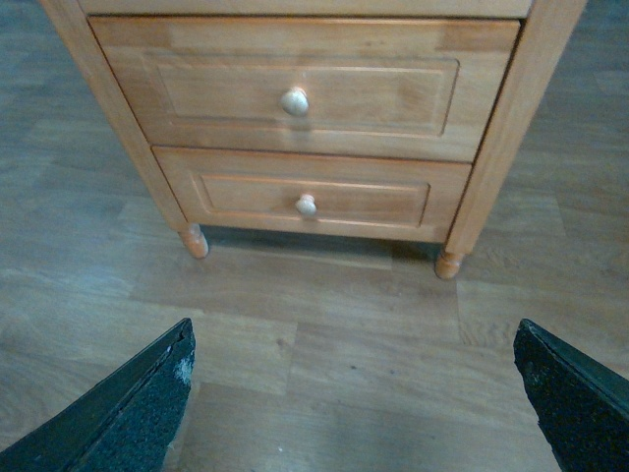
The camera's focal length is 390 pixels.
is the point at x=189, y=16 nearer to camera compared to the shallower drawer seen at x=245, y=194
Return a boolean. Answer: true
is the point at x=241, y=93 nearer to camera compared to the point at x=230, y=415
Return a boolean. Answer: true
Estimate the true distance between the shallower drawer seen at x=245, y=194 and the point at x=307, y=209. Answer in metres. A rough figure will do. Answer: approx. 0.09 meters
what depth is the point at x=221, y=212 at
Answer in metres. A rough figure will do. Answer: approx. 0.56 meters
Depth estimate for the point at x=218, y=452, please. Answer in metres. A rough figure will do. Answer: approx. 0.50 meters
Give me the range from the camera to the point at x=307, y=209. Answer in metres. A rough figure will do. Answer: approx. 0.50 meters
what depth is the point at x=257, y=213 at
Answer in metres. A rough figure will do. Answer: approx. 0.55 meters
